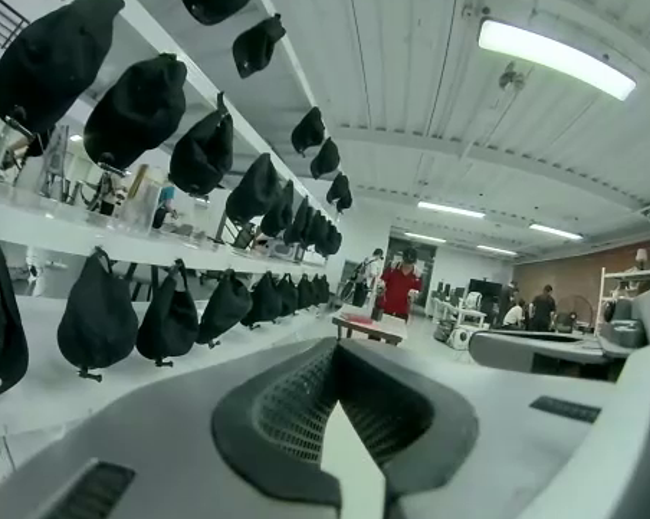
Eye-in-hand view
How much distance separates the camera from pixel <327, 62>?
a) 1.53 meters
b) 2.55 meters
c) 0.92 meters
a) 1.53 meters

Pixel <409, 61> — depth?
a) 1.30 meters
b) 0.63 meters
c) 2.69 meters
a) 1.30 meters

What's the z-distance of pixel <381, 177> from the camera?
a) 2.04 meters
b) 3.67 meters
b) 3.67 meters

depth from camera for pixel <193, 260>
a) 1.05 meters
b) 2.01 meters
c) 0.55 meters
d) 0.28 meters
c) 0.55 meters

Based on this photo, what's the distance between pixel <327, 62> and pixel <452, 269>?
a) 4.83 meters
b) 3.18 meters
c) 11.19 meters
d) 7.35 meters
a) 4.83 meters

